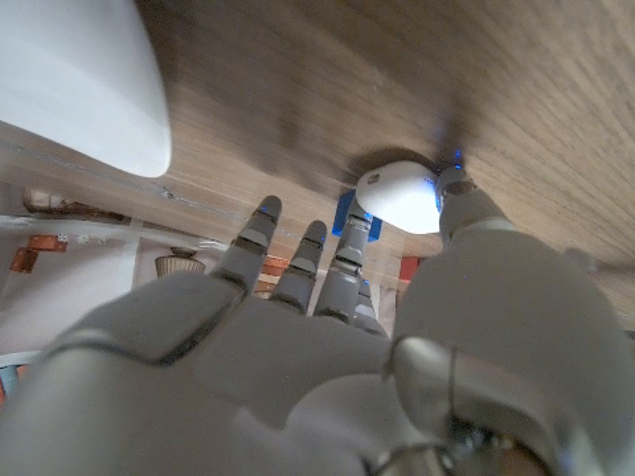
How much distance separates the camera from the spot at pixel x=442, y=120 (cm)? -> 11.0
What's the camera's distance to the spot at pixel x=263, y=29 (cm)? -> 9.7
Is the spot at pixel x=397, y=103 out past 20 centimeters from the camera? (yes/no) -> no
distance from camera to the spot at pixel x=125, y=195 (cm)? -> 38.6
